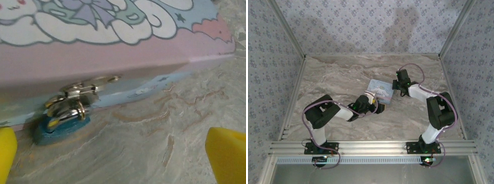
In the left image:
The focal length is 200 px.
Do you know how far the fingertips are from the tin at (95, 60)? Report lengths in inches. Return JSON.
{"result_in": 2}
